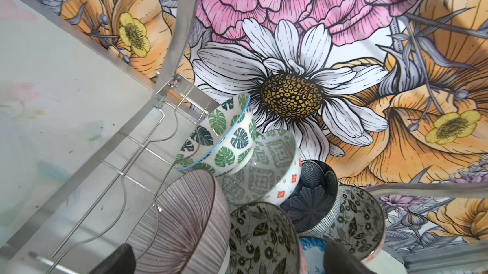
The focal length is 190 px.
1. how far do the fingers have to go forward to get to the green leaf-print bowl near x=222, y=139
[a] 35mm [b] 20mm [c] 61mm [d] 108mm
d
